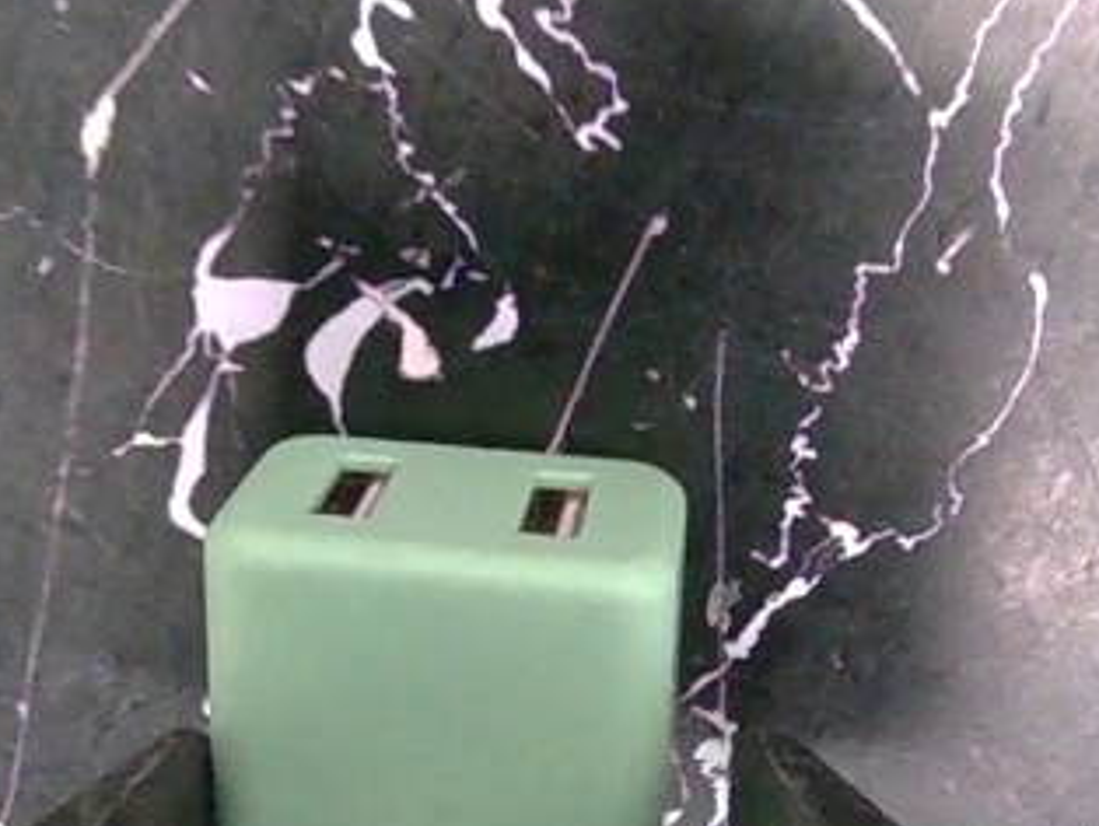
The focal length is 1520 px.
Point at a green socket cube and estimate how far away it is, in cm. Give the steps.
Location: (439, 579)
Edge pixels: (213, 695), (670, 733)
Size in the image = √((670 − 213)² + (733 − 695)²) = 459 px
Real size ≈ 4.0 cm
Depth = focal length × real size / size in the image = 1520 × 4.0 / 459 = 13.2 cm
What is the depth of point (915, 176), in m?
0.127
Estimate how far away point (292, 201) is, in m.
0.136
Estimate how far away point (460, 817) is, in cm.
13.4
